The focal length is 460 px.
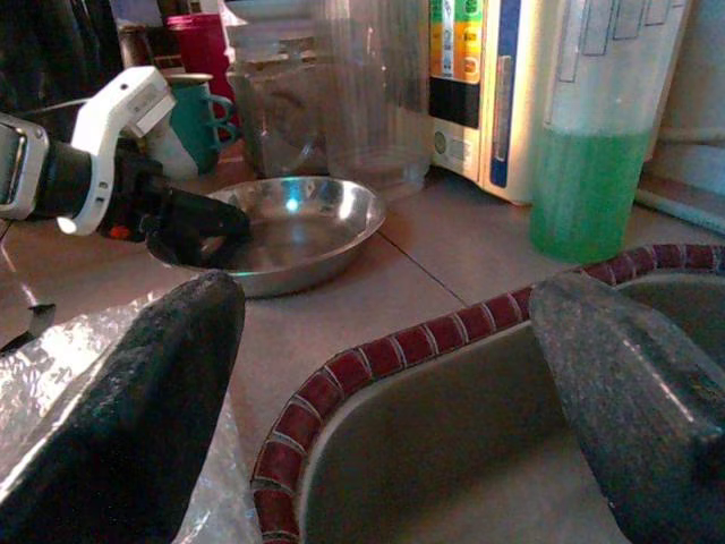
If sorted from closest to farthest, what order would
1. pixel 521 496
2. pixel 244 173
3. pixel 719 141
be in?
1. pixel 521 496
2. pixel 719 141
3. pixel 244 173

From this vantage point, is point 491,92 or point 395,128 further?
point 395,128

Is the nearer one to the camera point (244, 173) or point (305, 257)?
point (305, 257)

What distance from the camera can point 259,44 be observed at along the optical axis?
15.89 inches

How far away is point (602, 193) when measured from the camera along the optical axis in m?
0.275

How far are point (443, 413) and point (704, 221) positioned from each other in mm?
235

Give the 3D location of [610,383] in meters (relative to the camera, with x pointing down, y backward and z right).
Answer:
(0.019, -0.071, 0.039)

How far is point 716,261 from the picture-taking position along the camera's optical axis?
0.973ft

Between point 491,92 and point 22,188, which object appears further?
point 491,92

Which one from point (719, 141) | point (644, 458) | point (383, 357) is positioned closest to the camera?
point (644, 458)

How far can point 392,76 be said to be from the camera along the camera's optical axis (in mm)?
373

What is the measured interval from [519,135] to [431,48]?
0.124 metres

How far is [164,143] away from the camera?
1.559 feet

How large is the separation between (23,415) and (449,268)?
243mm

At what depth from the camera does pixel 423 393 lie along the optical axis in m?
0.250

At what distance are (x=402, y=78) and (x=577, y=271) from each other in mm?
209

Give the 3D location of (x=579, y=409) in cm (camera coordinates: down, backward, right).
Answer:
(2.6, -8.0, 3.8)

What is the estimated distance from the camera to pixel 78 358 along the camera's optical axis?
0.230m

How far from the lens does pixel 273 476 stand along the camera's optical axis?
17.8cm

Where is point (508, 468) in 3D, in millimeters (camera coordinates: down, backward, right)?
(140, -312, 99)

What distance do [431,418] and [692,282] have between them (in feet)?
0.649

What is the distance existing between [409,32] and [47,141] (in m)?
0.267

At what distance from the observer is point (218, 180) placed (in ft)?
1.634
